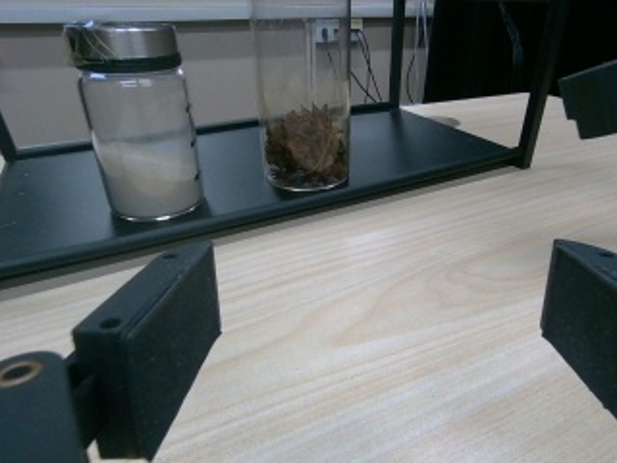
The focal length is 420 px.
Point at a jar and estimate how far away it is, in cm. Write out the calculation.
Location: (126, 58)
Edges: (89, 128), (189, 105)
Size in pixels = √((189 − 89)² + (128 − 105)²) = 103 px
True size ≈ 5.5 cm
Depth = focal length × true size / size in pixels = 420 × 5.5 / 103 = 22.4 cm
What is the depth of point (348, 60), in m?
0.274
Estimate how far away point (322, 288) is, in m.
0.214
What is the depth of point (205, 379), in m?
0.163
